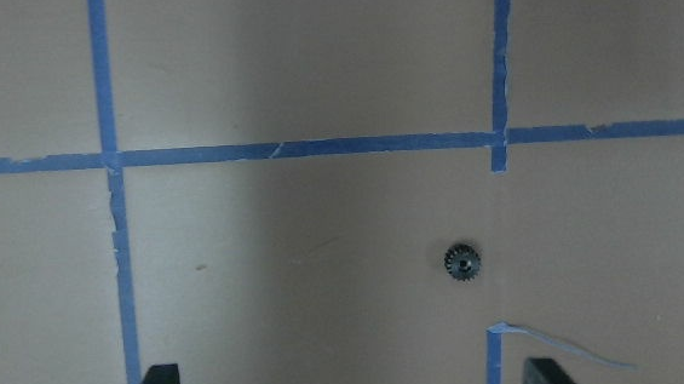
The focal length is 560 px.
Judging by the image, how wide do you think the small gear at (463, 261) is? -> 2.2 cm.
